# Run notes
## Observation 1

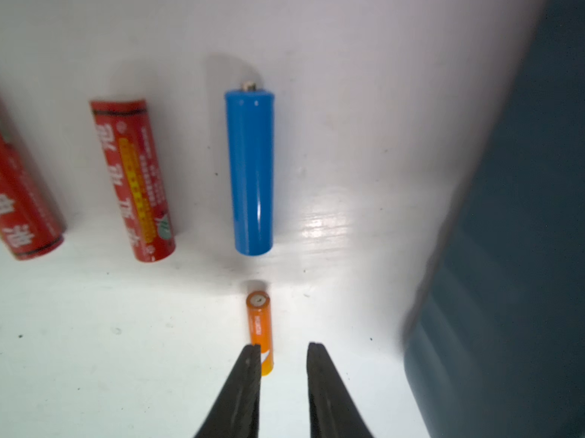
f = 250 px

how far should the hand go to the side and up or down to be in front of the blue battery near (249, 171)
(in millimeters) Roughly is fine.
Left: 11 millimetres; up: 66 millimetres.
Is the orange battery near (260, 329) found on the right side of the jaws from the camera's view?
No.
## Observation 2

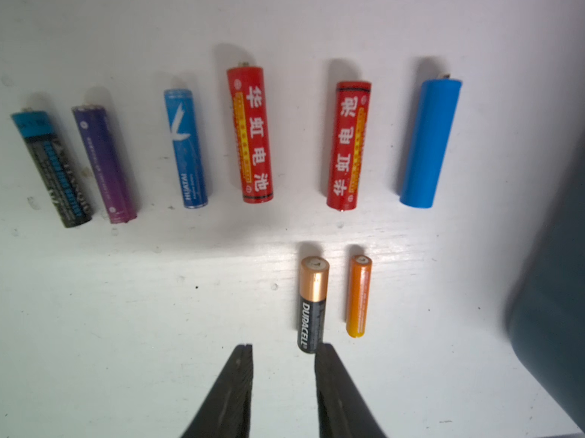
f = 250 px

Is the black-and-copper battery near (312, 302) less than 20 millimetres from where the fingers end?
No.
